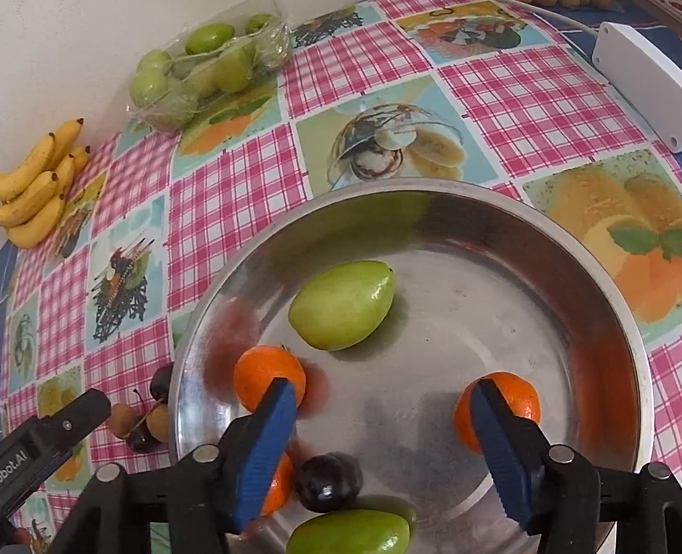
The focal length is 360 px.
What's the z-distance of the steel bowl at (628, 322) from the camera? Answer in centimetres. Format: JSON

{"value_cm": 11.3}

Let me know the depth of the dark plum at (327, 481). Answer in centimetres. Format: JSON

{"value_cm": 14.1}

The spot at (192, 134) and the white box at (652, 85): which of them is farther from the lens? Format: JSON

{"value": "spot at (192, 134)"}

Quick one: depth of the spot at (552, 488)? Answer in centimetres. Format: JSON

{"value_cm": 5.7}

